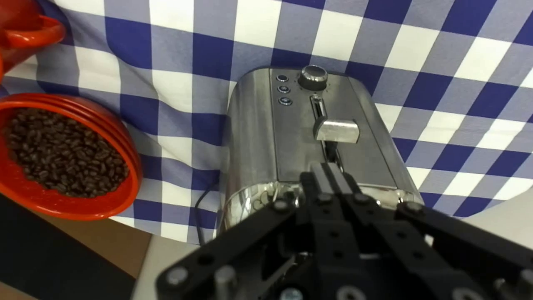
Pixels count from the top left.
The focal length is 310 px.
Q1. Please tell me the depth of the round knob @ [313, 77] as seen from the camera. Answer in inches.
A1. around 10.9 in

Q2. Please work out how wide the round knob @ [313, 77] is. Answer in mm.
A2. around 25 mm

